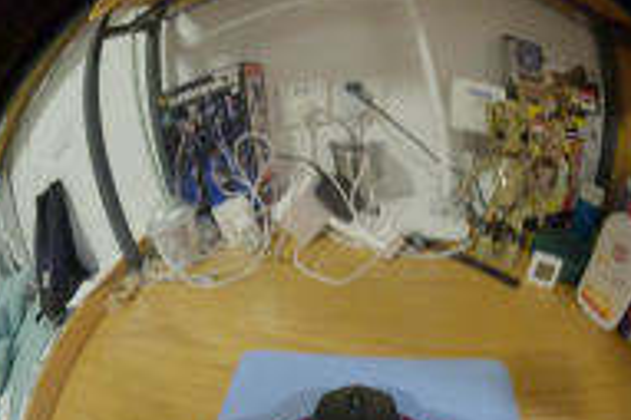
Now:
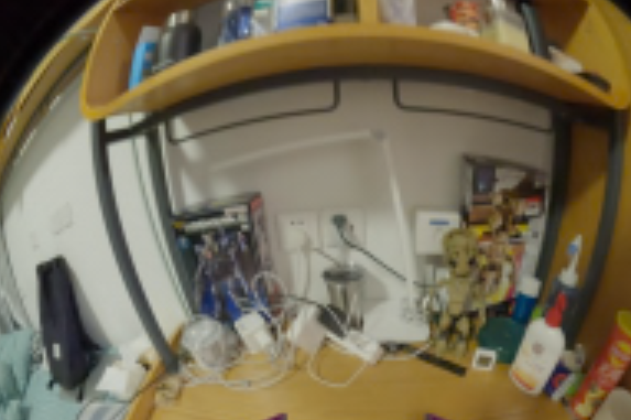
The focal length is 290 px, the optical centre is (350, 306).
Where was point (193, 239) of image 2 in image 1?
[176, 114]
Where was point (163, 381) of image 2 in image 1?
[120, 282]
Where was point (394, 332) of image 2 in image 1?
[421, 224]
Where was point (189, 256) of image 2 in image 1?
[172, 135]
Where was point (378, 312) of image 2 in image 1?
[400, 204]
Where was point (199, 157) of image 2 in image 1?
[197, 39]
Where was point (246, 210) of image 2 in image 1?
[238, 71]
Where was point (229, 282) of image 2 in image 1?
[213, 161]
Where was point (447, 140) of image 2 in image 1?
[483, 20]
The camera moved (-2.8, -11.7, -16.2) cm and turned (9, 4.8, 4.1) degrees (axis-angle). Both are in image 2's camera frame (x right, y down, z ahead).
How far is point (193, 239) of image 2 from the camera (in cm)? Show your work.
Match in image 1: (176, 114)
Lens distortion: too large to triangulate
Depth by eye ≈ 52.6 cm
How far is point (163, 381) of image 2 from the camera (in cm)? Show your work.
Match in image 1: (120, 282)
Lens distortion: too large to triangulate
Depth by eye ≈ 49.9 cm
